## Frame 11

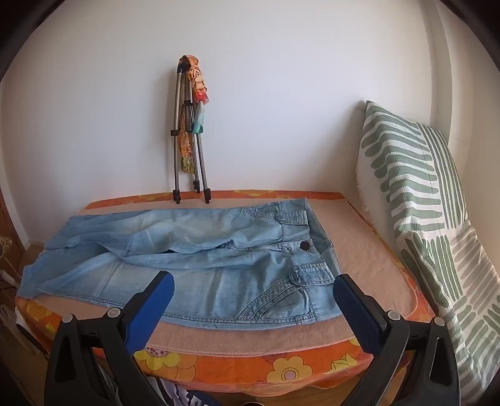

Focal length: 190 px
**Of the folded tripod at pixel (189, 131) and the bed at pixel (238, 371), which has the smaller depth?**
the bed

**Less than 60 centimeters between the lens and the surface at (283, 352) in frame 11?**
yes

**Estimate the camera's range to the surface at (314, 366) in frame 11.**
roughly 22.7 centimeters

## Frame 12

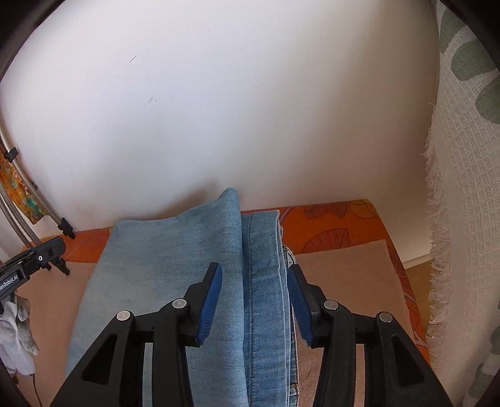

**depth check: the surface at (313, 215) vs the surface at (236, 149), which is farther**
the surface at (313, 215)

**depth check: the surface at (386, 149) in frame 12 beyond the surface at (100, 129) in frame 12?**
yes

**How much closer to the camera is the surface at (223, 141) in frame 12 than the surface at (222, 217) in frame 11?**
33.2 centimeters

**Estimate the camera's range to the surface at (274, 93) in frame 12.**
roughly 16.4 centimeters

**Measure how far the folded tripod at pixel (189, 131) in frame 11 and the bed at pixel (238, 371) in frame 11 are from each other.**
roughly 62.4 centimeters

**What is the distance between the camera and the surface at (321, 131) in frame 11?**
roughly 66.6 centimeters

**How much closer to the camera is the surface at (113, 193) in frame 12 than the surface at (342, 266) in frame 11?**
19.6 centimeters

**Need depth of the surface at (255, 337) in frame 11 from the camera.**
roughly 27.4 centimeters

